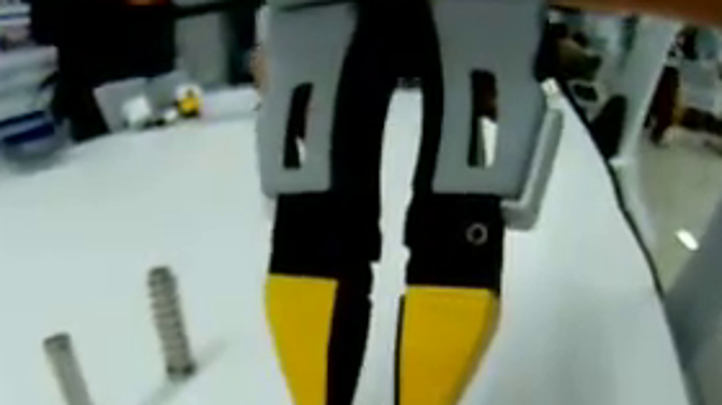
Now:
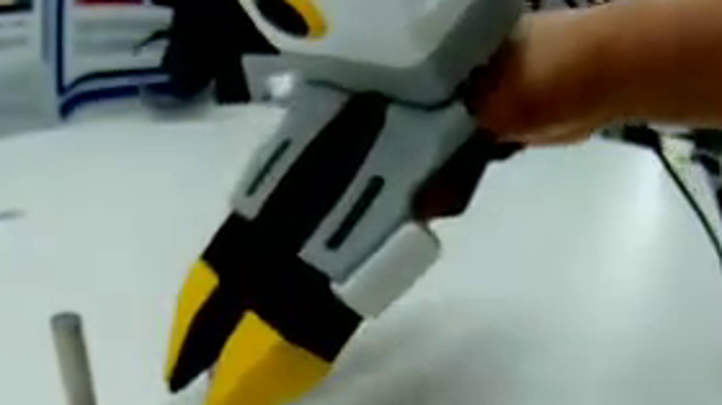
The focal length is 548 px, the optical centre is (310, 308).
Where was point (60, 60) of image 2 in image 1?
out of view
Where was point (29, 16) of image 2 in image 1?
out of view
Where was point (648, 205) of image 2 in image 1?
hidden
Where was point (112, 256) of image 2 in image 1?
out of view
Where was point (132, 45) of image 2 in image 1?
out of view
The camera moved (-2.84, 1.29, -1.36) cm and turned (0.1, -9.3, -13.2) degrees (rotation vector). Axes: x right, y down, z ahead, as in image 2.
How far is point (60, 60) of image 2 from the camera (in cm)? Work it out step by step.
In image 1: out of view, so can't triangulate
Depth by eye ~ 198.3 cm
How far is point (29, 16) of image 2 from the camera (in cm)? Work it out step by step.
In image 1: out of view, so can't triangulate
Depth by eye ~ 178.4 cm
